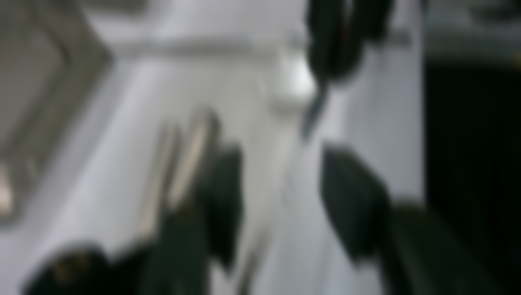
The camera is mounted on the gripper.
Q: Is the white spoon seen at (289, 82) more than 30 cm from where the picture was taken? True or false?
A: false
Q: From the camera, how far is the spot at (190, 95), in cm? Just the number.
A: 20.1
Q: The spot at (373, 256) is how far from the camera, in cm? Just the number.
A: 7.5
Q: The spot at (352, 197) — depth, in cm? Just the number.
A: 7.6
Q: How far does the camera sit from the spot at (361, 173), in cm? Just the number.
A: 7.9
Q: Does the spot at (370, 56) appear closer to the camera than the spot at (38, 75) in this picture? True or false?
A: false
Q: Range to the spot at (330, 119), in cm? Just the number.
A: 18.0
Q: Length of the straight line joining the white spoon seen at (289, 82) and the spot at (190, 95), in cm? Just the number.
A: 7.4
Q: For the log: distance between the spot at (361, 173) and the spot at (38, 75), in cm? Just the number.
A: 19.9
